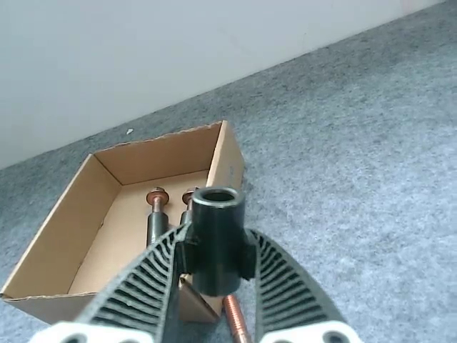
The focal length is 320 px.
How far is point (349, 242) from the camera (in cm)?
21.9
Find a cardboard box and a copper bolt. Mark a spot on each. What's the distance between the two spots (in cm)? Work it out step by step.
Cardboard box: pixel (93, 232), depth ≈ 31.3 cm
Copper bolt: pixel (158, 198), depth ≈ 29.8 cm
Difference across the image ≈ 7.5 cm
Depth difference = 31.3 - 29.8 = 1.5 cm
Total distance = sqrt(difference across the image^2 + depth difference^2) = sqrt(7.5^2 + 1.5^2) = 7.6 cm
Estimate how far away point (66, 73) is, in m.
0.430
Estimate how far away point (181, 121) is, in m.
0.424
